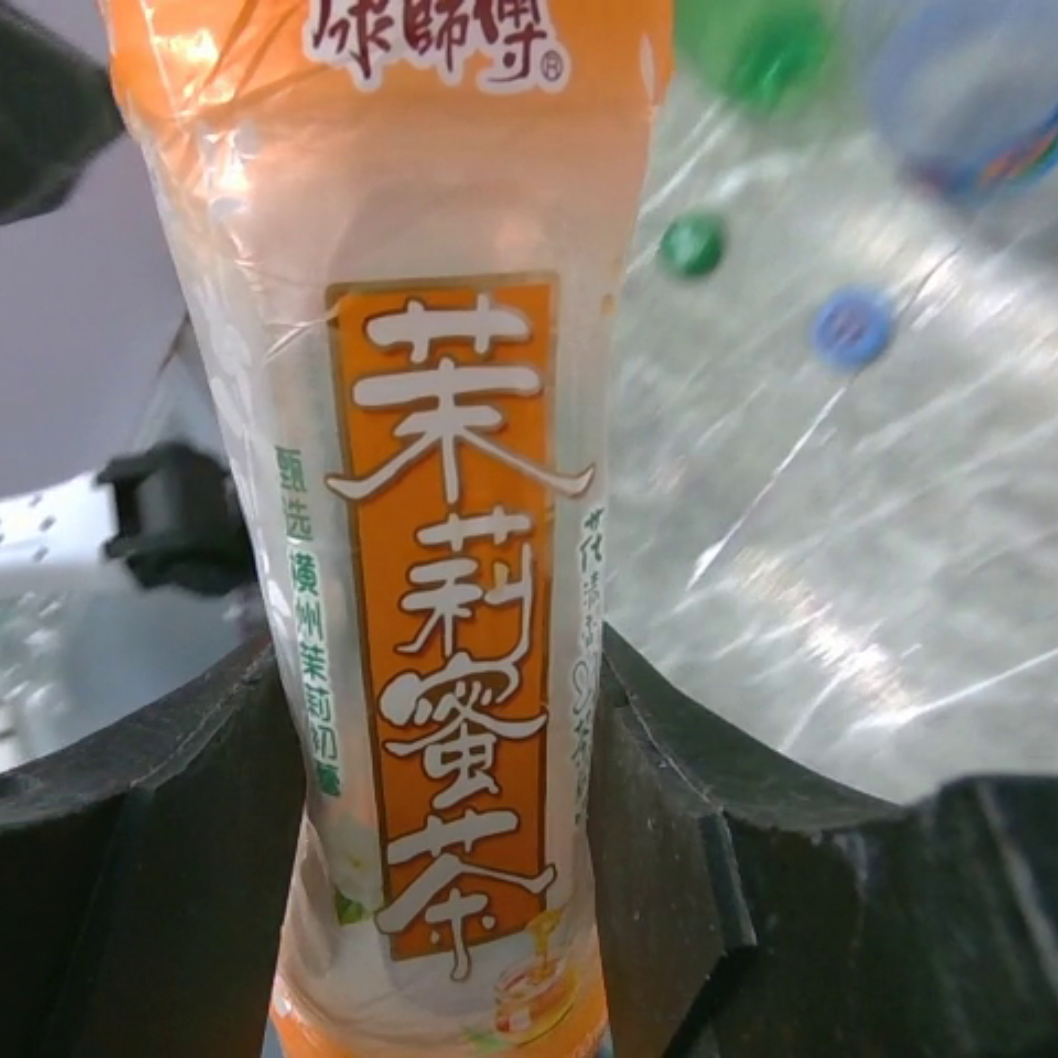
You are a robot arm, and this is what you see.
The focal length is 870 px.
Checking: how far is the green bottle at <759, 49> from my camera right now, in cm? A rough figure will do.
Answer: Roughly 40 centimeters.
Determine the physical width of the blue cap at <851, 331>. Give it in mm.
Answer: About 33 millimeters across.
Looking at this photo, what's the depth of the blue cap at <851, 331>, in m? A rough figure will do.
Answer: It's roughly 0.37 meters from the lens.
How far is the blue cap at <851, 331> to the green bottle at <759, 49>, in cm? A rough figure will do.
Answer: I get 14 centimeters.
